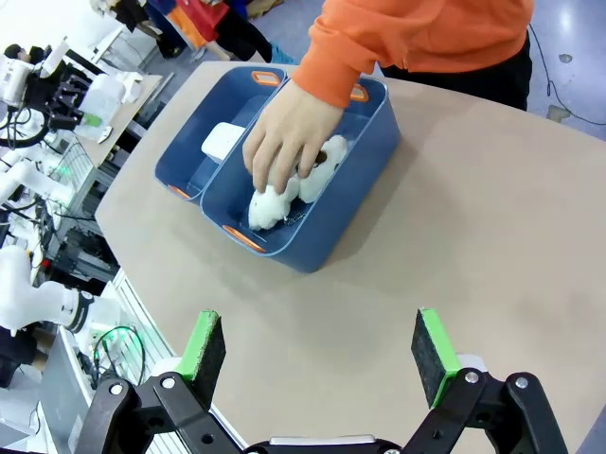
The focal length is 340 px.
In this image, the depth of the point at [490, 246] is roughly 35.9 centimetres.
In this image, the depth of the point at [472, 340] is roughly 32.9 centimetres.
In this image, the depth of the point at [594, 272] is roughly 28.1 centimetres.
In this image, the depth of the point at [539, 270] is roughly 31.8 centimetres.
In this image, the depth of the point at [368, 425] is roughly 34.4 centimetres.
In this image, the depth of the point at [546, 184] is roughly 34.7 centimetres.
